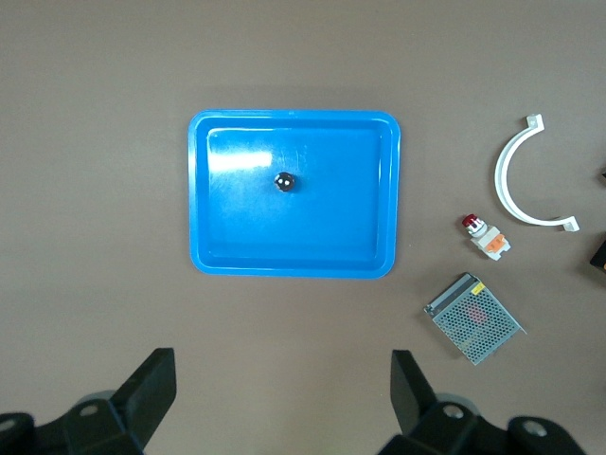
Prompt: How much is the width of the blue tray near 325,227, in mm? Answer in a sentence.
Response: The blue tray near 325,227 is approximately 334 millimetres in width.

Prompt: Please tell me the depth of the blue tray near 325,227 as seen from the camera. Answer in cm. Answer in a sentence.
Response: From the viewpoint of this photo, the blue tray near 325,227 is 61.9 centimetres away.

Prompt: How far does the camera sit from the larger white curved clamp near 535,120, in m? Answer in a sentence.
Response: The camera sees the larger white curved clamp near 535,120 at a depth of 0.570 metres.

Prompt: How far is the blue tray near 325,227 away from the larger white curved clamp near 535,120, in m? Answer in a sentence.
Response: A string stretched from the blue tray near 325,227 to the larger white curved clamp near 535,120 would measure 0.370 metres.

